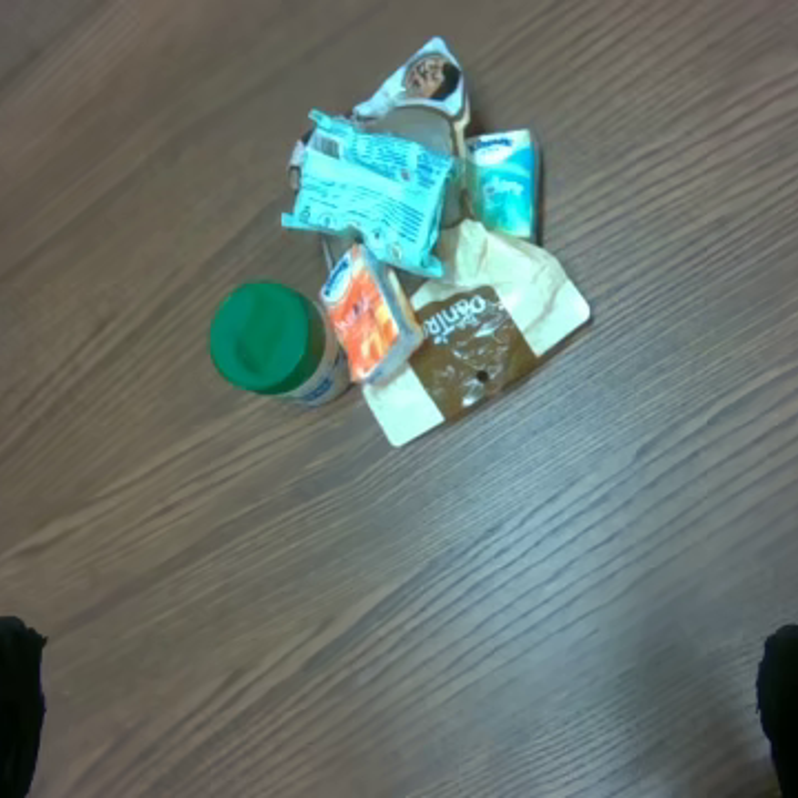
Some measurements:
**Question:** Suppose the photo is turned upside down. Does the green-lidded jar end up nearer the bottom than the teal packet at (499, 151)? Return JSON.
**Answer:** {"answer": "no"}

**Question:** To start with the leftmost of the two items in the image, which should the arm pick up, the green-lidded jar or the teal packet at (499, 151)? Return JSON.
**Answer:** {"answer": "the green-lidded jar"}

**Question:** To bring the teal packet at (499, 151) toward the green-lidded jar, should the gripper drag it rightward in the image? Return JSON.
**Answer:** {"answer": "no"}

